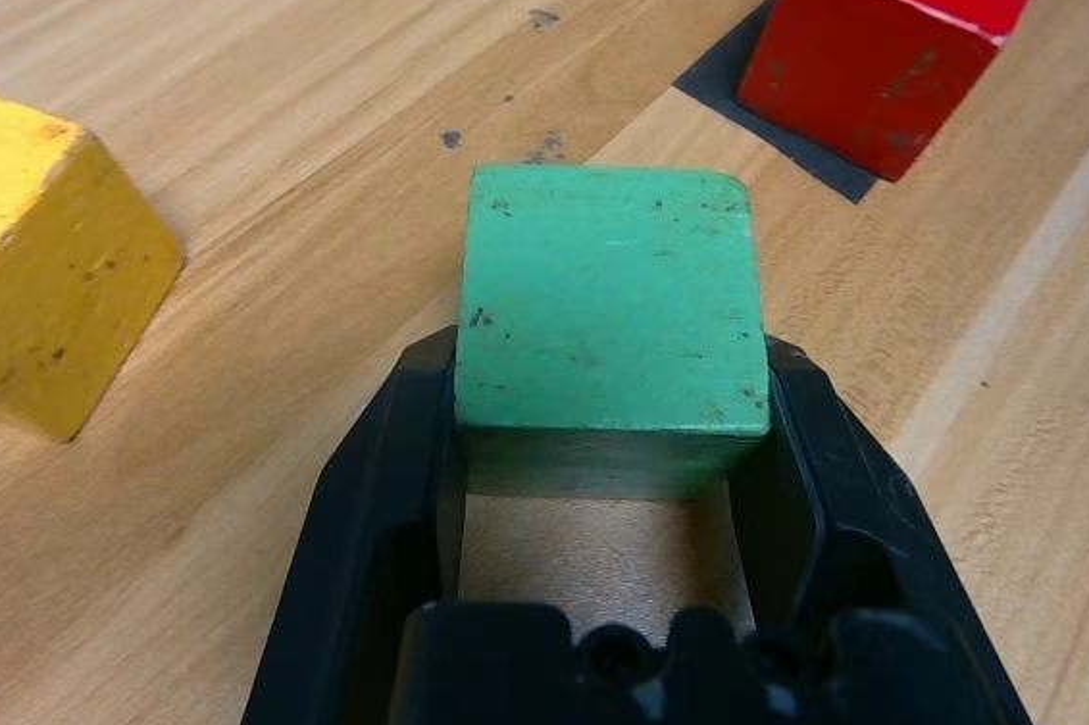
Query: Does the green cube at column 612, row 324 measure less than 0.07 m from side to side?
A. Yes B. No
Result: A
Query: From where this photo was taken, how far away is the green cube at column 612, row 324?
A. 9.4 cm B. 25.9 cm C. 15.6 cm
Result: A
